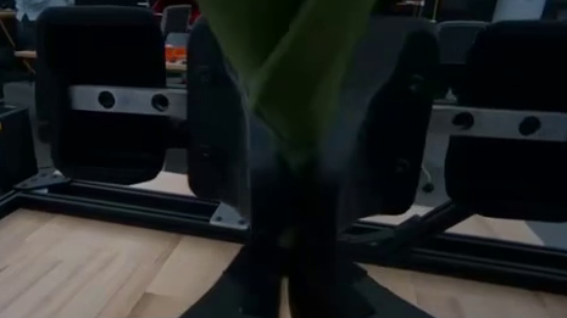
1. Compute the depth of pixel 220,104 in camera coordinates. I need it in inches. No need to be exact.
5 inches
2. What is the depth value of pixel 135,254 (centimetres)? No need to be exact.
45 centimetres
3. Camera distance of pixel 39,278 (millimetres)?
388 millimetres
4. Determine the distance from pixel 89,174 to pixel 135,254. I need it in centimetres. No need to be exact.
34 centimetres
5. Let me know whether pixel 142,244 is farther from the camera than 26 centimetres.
yes
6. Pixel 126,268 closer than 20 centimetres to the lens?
no
